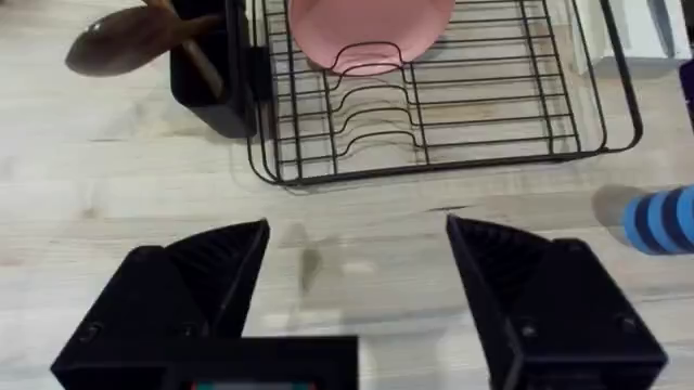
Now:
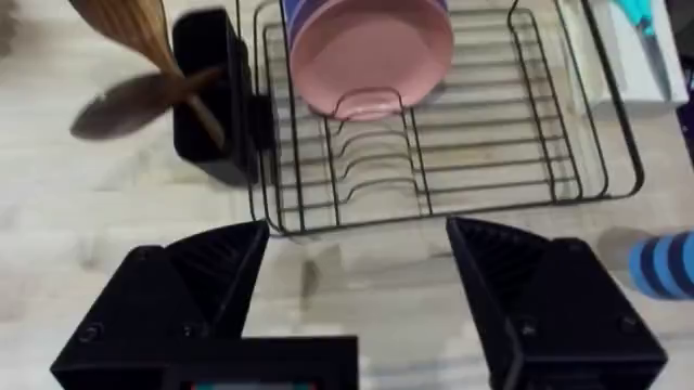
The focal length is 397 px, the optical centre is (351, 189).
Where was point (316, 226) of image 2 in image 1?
[314, 180]
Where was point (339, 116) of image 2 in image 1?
[338, 70]
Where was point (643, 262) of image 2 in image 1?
[637, 219]
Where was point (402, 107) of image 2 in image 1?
[402, 62]
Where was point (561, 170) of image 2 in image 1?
[560, 127]
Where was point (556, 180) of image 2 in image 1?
[555, 137]
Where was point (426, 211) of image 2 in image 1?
[424, 165]
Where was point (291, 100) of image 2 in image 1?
[289, 54]
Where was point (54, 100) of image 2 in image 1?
[49, 50]
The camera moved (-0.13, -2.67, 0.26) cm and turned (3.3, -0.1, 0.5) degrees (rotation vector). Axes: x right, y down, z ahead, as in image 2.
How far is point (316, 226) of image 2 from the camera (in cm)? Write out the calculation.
In image 1: (314, 180)
Lens distortion: small
Corrected for the turn = (314, 180) rotated by (-3.3, 0.1, -0.5) degrees = (315, 203)
Shift in y = 203 - 226 = -23 px
Pixels from centre = 203 - 189 = 14 px
Depth = (focal length × move down - pixels from centre × move ahead) / shift = (397 × (-2.67) - 14 × 0.26) / (-23) = (-1059.99 - 3.64) / (-23) = -1063.63 / (-23) = 46.2 cm
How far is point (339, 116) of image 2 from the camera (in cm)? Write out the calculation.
In image 1: (338, 70)
Lens distortion: small
Corrected for the turn = (338, 70) rotated by (-3.3, 0.1, -0.5) degrees = (338, 95)
Shift in y = 95 - 116 = -21 px
Pixels from centre = 95 - 189 = -94 px
Depth = (focal length × move down - pixels from centre × move ahead) / shift = (397 × (-2.67) - (-94) × 0.26) / (-21) = (-1059.99 - (-24.44)) / (-21) = -1035.55 / (-21) = 49.3 cm
